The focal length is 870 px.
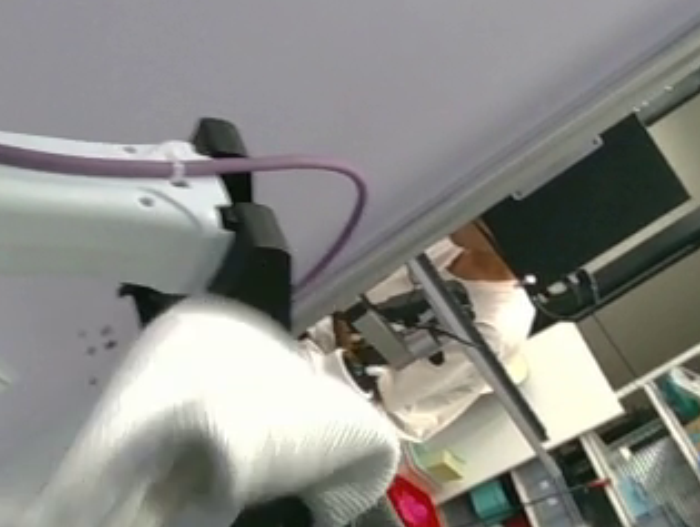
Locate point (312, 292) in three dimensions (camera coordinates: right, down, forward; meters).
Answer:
(-0.038, 0.030, 0.868)

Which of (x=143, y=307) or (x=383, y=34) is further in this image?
(x=383, y=34)

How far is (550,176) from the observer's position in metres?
0.862

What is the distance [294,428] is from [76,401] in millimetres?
428

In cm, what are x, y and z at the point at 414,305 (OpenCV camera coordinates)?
(8.1, 5.5, 110.5)

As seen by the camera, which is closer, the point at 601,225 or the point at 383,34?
the point at 383,34

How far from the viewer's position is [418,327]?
3.539ft

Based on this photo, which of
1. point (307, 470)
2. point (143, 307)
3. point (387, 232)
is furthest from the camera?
point (387, 232)

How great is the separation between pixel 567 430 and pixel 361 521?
3028 millimetres

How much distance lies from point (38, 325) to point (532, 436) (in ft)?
1.878

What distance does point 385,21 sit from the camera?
2.354 feet

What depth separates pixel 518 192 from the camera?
880 mm

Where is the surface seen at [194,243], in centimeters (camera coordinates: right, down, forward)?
(-7.3, -0.9, 40.7)

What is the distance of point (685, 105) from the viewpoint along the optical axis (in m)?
3.620

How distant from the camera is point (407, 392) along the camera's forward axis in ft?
5.100

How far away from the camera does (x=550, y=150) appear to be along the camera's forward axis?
79.4cm

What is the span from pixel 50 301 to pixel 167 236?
21.03 inches

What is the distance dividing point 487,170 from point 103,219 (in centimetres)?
49.8

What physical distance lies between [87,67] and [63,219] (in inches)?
14.29

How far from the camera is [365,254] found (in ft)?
2.798

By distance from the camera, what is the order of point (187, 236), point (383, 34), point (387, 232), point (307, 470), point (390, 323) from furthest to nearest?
1. point (390, 323)
2. point (387, 232)
3. point (383, 34)
4. point (187, 236)
5. point (307, 470)

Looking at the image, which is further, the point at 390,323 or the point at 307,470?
the point at 390,323

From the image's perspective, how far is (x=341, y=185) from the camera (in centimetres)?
80.4
